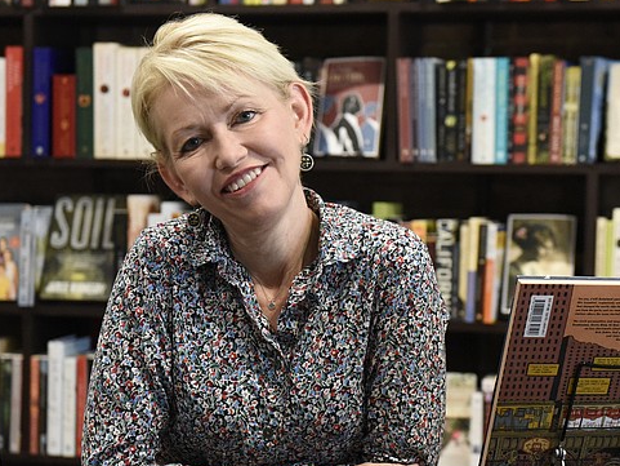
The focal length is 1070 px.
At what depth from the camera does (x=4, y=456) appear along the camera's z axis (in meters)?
3.04

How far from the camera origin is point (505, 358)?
118 cm

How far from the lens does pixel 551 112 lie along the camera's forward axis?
271cm

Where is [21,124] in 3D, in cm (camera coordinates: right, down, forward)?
(-80, -30, 297)

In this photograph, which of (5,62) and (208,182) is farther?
(5,62)

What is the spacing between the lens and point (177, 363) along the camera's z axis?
5.00 ft

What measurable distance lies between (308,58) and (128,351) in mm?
1579

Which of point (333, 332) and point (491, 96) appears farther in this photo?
point (491, 96)

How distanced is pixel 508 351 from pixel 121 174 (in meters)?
2.17

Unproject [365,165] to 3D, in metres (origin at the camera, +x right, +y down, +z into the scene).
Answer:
(0.14, -0.17, 2.79)

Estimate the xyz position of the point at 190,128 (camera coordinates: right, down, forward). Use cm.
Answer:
(-17, -14, 148)

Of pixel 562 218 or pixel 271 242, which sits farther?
pixel 562 218

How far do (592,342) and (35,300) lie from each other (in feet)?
6.98

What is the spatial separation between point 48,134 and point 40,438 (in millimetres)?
847

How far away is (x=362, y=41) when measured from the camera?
3.05 meters

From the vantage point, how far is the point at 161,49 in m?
1.48

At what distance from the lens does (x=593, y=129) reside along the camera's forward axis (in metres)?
2.69

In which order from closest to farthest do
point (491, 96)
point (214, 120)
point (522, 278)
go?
point (522, 278)
point (214, 120)
point (491, 96)

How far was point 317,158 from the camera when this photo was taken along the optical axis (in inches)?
112

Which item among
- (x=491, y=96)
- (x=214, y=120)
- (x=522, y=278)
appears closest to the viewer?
(x=522, y=278)

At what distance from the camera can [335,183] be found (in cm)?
307

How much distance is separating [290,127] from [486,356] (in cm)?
163

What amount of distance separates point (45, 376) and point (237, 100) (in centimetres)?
173
